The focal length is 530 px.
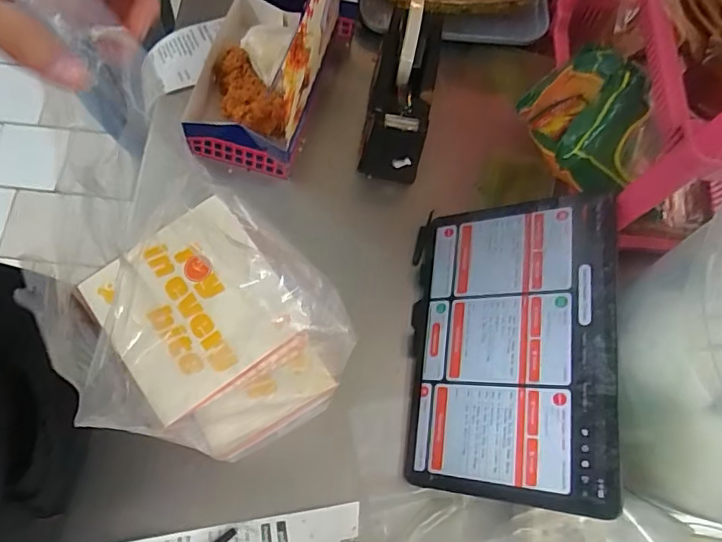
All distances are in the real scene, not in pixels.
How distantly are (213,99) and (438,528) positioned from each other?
47.2cm

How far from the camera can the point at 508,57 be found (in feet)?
2.062

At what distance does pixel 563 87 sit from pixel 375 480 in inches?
16.59

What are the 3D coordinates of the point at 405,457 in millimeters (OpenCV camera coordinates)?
(38, 161, 460)

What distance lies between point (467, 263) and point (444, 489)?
0.652 ft

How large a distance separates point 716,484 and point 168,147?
59.4 cm

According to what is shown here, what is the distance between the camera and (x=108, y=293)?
317 mm

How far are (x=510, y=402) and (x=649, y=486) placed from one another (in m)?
0.118

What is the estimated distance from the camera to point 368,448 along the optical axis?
458 millimetres

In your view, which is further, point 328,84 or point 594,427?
point 328,84

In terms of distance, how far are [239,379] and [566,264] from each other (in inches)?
11.16

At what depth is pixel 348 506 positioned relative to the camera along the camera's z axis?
441 millimetres

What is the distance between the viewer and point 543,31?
2.064 feet

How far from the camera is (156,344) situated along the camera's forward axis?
31.1 centimetres

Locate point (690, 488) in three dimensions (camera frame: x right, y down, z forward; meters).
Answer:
(0.238, 0.158, 0.405)

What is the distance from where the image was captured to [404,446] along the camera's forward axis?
0.464 metres

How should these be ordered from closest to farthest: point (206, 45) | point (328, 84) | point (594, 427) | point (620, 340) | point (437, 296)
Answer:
point (594, 427), point (620, 340), point (437, 296), point (206, 45), point (328, 84)

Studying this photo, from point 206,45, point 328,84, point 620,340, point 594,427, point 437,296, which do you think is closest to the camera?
point 594,427

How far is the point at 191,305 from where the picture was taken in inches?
12.55

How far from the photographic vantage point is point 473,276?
492 millimetres

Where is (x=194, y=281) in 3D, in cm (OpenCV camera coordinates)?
(-10.4, 0.7, 32.2)

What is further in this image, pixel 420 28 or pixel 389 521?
pixel 420 28

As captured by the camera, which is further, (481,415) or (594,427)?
(481,415)
